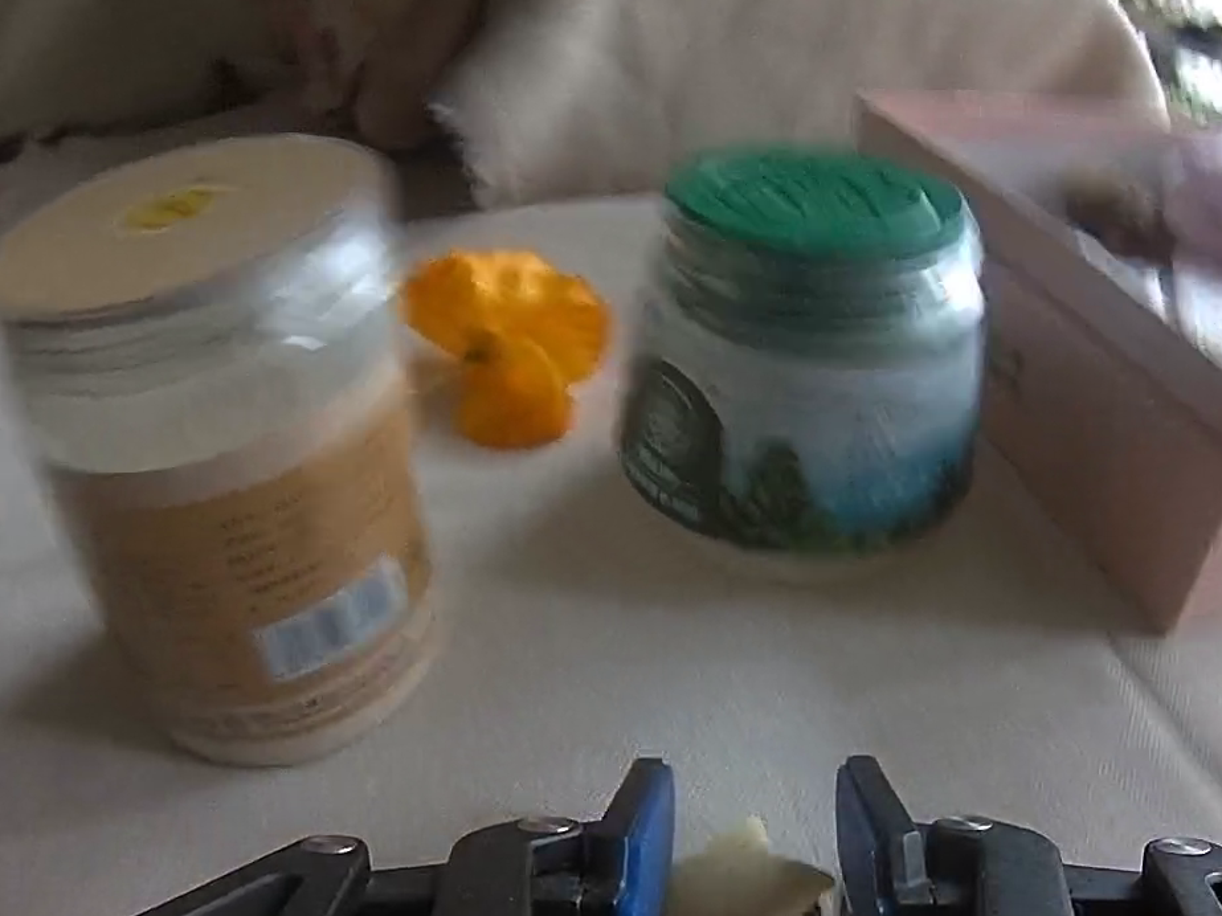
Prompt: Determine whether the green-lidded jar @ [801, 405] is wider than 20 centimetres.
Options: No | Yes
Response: No

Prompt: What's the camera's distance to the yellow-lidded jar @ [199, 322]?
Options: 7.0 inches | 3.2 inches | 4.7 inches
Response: 4.7 inches

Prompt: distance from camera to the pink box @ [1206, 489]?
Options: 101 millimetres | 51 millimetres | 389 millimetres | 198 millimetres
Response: 198 millimetres

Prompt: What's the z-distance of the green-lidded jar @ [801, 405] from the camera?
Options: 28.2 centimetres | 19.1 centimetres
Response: 19.1 centimetres

